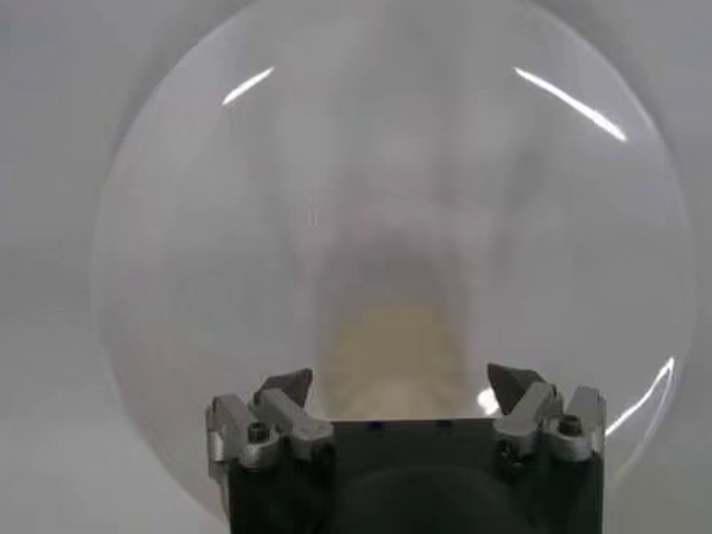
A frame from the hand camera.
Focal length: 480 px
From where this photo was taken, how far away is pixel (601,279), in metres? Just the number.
0.260

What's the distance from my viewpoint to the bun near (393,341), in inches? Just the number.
10.5

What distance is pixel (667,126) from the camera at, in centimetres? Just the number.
27.2

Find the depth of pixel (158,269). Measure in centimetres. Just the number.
26.7

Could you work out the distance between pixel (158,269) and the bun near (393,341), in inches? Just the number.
5.3

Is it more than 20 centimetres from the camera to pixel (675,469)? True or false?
True

